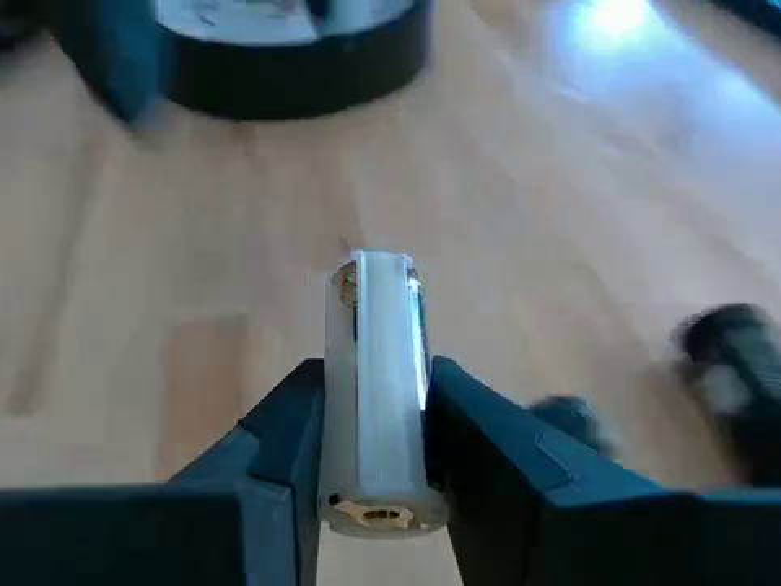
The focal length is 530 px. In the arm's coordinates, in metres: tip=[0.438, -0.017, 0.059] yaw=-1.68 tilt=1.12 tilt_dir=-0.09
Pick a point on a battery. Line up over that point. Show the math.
Battery: pixel (376, 388)
Where the gripper would land: (386, 383)
Error right in the image ≈ -0.003 m
Error up in the image ≈ -0.011 m
Image right, in the arm's axes = (cos(yaw), sin(yaw)) = (cos(-1.68), sin(-1.68)) = (-0.109, -0.994)
Image up, in the arm's axes = (-sin(yaw), cos(yaw)) = (0.994, -0.109)
Move = error right * image right + error up * image up = -0.003 * (-0.109, -0.994) + (-0.011) * (0.994, -0.109) = (-0.011, 0.004) m
Goal = tip + move = (0.438, -0.017) + (-0.011, 0.004) = (0.427, -0.013) m
Length of the move = sqrt((-0.011)^2 + 0.004^2) = 0.012 m
Lined up already (within 0.02 m)? 0.012 < 0.02, so yes
